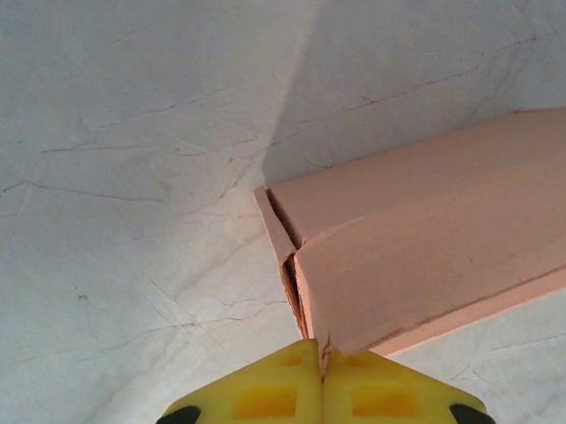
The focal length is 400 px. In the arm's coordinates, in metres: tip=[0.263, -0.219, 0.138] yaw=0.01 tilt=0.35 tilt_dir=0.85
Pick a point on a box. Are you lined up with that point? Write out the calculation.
Box: pixel (405, 245)
Spot straight below the gripper: (266, 236)
Offset right in the image ≈ 0.020 m
Offset up in the image ≈ 0.027 m, after correcting for the viewing angle (in raw pixels, the point is below the landing spot)
Image right, in the arm's axes = (cos(yaw), sin(yaw)) = (cos(0.01), sin(0.01)) = (1.000, 0.010)
Image up, in the arm's axes = (-sin(yaw), cos(yaw)) = (-0.010, 1.000)
Move = offset right · image right + offset up · image up = 0.020 · (1.000, 0.010) + 0.027 · (-0.010, 1.000) = (0.020, 0.027) m
New position = tip + move = (0.263, -0.219) + (0.020, 0.027) = (0.283, -0.192) m
Distance to move = √(0.020² + 0.027²) = 0.034 m
Lined up (within 0.02 m)? 0.034 ≥ 0.02, so no
